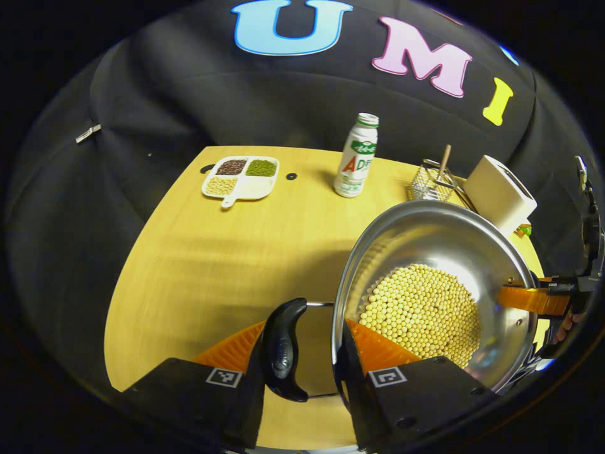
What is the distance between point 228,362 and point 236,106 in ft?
2.10

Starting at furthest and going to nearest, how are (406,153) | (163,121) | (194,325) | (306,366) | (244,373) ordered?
(406,153)
(163,121)
(194,325)
(306,366)
(244,373)

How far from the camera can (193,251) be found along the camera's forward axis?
1.015ft

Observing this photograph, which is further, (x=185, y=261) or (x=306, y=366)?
(x=185, y=261)

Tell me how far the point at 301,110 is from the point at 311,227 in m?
0.42

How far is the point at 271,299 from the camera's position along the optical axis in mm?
269

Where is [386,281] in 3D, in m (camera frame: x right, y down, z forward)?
(0.091, 0.067, 0.198)

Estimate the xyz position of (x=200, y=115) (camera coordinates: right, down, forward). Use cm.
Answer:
(-30.9, -38.5, 46.3)

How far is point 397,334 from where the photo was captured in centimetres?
15.6

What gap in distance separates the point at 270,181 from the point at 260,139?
0.876ft

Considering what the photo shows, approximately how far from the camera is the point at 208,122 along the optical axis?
0.49 m

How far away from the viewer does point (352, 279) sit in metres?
0.13

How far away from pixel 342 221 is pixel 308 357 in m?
0.28

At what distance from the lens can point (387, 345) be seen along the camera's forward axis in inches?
3.49

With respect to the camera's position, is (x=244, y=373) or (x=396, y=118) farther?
(x=396, y=118)

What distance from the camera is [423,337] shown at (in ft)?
0.50

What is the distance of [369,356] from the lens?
0.08 m

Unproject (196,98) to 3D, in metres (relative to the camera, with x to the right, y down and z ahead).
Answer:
(-0.312, -0.431, 0.413)

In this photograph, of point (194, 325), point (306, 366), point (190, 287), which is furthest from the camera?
point (190, 287)

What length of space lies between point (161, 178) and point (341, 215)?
689 millimetres

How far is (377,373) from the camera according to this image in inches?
2.36

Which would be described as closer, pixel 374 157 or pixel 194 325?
pixel 194 325

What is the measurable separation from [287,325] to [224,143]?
2.069ft
